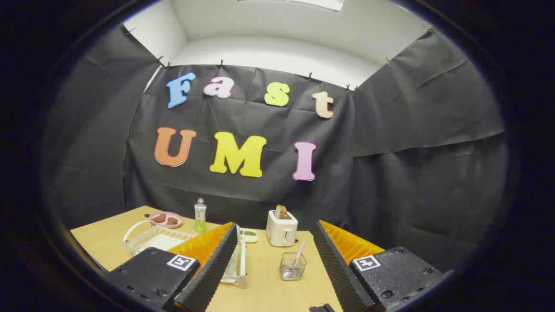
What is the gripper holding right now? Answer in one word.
Nothing
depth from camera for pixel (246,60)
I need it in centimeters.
112.1cm.
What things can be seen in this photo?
There is a toaster with bread, a bottle of green liquid, a pink dish, a white rack, a clear container, colourful letters and a gripper at a wooden table.
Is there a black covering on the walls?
Yes, there is.
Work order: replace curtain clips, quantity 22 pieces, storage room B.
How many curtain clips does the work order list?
22 pieces
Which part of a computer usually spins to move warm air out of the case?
The cooling fan
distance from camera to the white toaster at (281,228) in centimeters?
I'd estimate 65.8cm.
